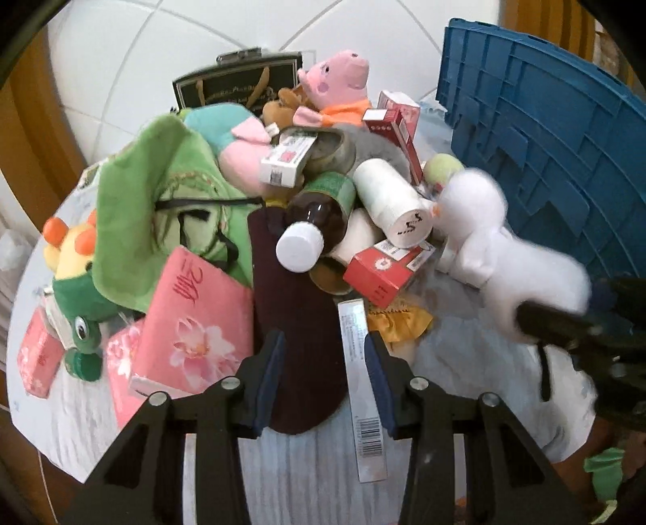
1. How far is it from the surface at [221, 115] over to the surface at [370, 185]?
approx. 188 mm
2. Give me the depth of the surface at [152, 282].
approx. 180 mm
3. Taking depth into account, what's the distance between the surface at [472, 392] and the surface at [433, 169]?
approx. 275 mm
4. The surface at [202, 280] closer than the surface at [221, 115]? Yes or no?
yes
